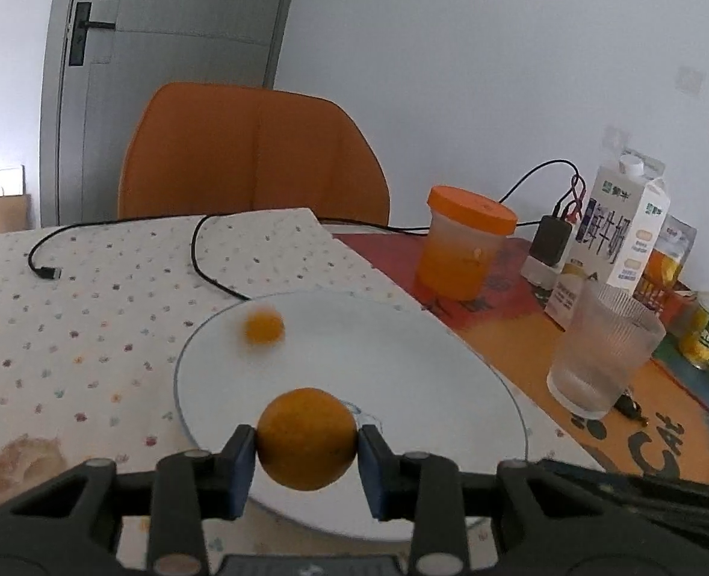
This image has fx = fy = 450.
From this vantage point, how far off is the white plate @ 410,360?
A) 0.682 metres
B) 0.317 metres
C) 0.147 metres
B
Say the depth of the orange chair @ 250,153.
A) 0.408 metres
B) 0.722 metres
B
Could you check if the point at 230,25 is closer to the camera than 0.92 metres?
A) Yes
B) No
B
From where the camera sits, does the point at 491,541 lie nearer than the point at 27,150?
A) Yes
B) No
A
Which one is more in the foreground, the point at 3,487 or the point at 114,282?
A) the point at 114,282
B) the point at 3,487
B
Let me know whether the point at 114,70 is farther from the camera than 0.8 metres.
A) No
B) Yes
B
